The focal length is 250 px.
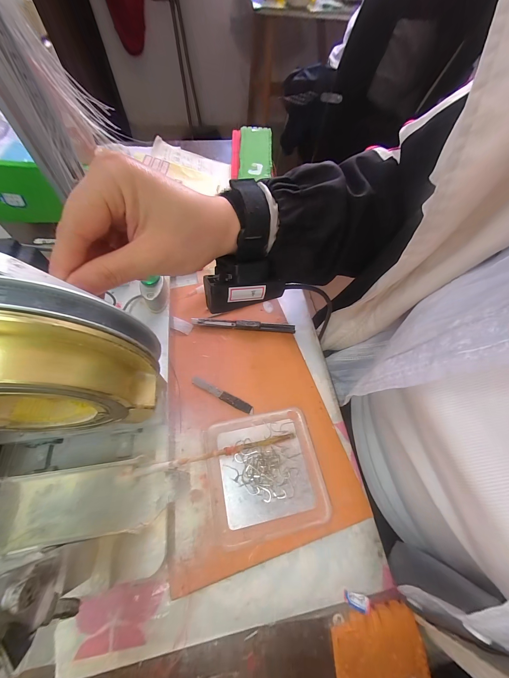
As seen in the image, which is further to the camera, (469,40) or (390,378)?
(469,40)

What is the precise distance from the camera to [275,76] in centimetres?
124.6

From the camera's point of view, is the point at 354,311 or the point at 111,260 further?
the point at 354,311

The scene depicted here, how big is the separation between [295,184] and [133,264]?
14.8 cm

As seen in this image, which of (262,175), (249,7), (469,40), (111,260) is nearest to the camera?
(111,260)

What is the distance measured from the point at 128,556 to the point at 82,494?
66 millimetres

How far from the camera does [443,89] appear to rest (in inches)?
33.47

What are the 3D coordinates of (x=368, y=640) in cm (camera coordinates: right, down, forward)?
(9.1, 24.0, 20.0)

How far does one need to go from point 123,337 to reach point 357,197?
21.4 cm

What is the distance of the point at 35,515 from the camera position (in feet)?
0.687

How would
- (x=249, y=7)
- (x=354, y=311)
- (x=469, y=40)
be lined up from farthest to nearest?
(x=249, y=7), (x=469, y=40), (x=354, y=311)

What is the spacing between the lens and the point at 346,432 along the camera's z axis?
0.915ft

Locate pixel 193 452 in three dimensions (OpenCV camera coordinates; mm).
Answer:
(-62, 116, 255)

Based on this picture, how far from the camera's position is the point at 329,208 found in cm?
21.5

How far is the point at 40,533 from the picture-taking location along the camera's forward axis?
0.204 m

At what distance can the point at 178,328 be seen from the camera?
0.325m

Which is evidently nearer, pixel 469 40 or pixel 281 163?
pixel 469 40

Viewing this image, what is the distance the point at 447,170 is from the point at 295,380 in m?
0.224

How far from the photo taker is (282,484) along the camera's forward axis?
0.813 feet

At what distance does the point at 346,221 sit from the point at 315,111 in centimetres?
100.2

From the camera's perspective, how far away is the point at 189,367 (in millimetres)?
306

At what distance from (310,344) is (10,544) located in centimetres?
33.6

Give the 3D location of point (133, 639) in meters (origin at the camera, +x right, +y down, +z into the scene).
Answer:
(-0.094, 0.234, 0.195)
